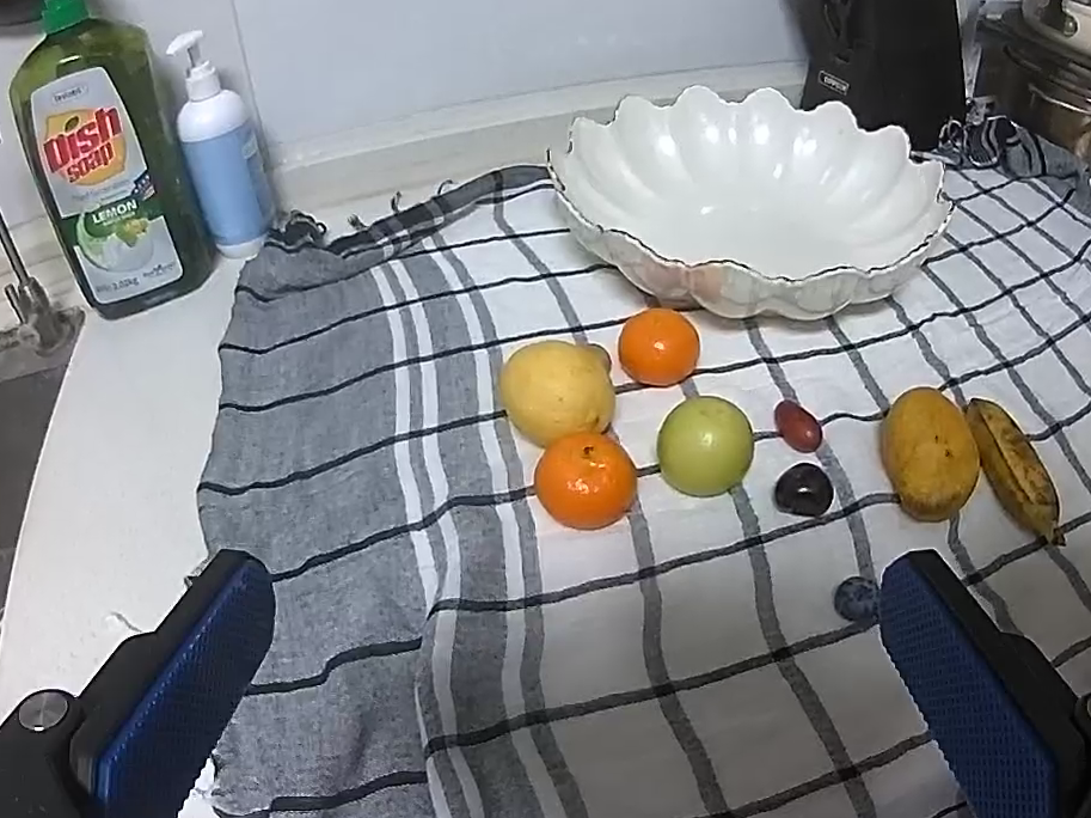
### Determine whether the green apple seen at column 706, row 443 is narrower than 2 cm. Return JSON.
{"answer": false}

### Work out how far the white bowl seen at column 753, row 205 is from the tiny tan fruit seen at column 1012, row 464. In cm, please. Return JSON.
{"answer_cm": 30.9}

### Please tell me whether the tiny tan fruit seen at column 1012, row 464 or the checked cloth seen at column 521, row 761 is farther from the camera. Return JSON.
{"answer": "tiny tan fruit"}

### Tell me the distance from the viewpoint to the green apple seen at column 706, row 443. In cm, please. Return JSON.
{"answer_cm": 33.8}

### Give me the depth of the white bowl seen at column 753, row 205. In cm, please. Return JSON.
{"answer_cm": 56.8}

